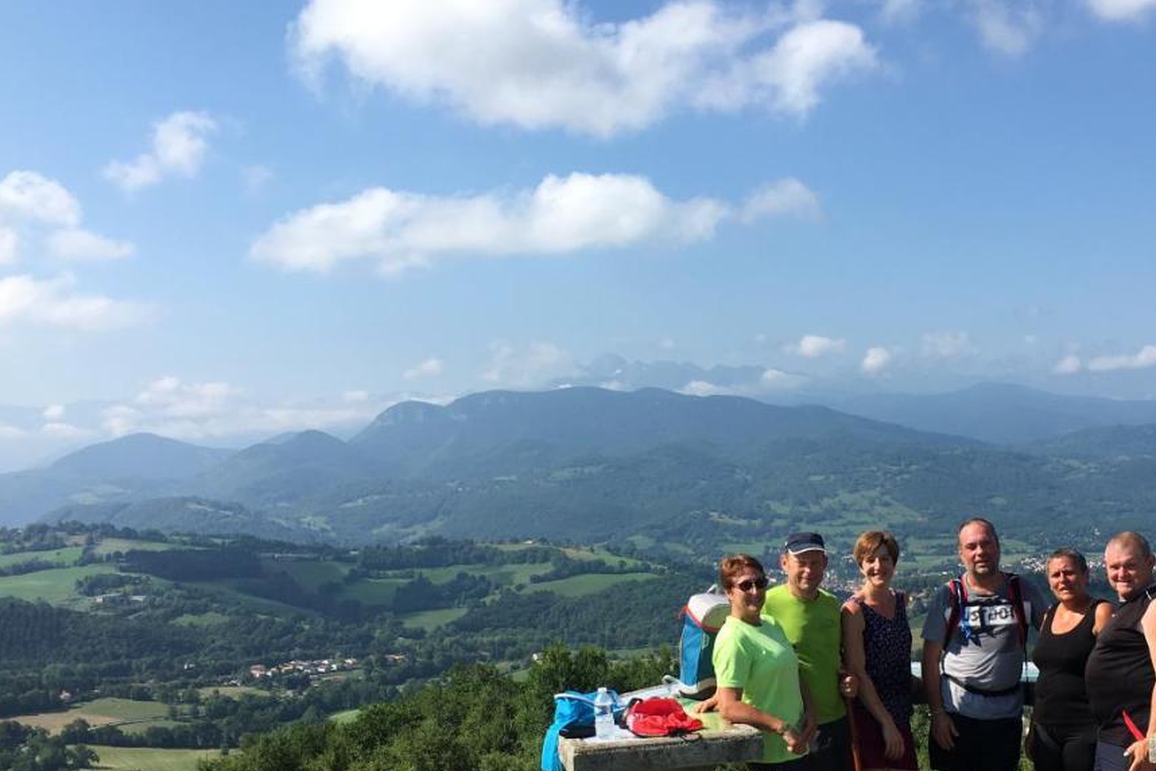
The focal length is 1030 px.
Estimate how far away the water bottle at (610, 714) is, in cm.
647.3
